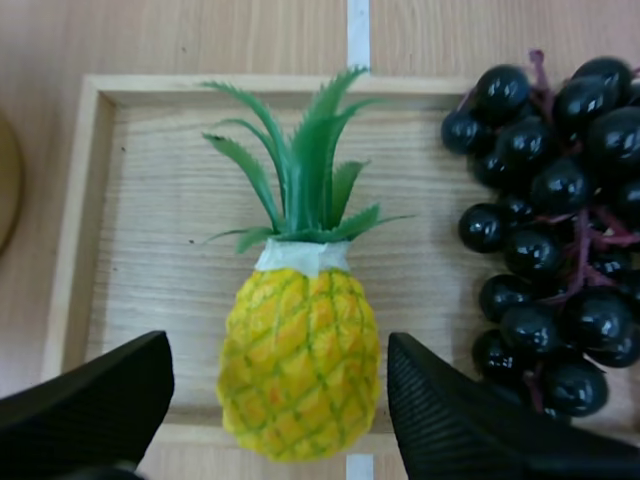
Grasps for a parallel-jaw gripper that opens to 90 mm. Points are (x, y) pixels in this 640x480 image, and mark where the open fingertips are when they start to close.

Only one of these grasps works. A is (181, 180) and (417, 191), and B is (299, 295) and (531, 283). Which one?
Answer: A

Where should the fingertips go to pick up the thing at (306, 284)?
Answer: [[216, 274], [388, 267]]

